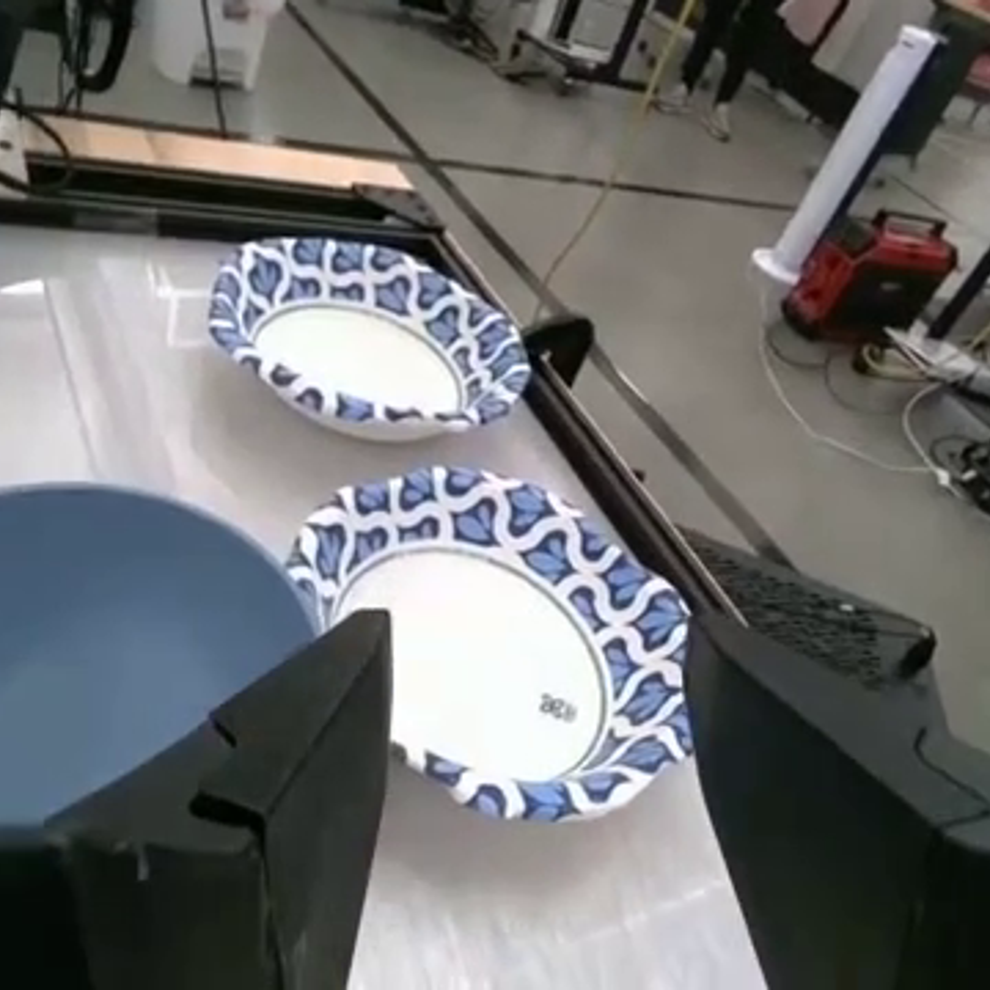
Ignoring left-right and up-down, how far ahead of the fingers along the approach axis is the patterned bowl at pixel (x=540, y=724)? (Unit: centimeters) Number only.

23.4

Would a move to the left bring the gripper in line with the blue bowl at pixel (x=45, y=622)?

Yes.

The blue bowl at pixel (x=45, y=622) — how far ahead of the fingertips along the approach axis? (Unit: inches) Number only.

7.4

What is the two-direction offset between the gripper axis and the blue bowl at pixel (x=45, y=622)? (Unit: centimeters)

16.0 left and 9.9 down

